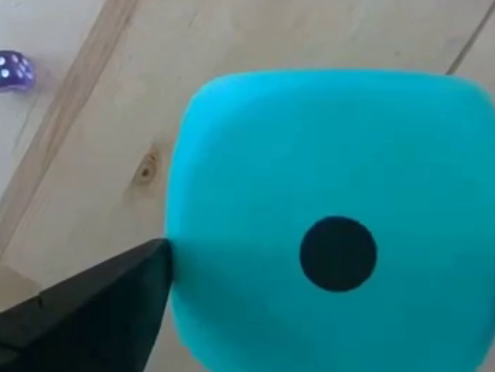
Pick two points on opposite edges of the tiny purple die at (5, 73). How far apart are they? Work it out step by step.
True size ≈ 1.5 cm
Endpoints: (5, 50), (5, 91)
Size in pixels = 91 - 50 = 41 px
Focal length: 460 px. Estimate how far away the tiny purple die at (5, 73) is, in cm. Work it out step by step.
Depth = focal length * true size / size in pixels = 460 * 1.5 / 41 = 16.8 cm
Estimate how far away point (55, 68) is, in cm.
18.3
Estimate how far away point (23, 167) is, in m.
0.188
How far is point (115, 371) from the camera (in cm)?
8.1
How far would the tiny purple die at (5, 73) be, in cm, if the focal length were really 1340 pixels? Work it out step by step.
Depth = focal length * true size / size in pixels = 1340 * 1.5 / 41 = 49.0 cm
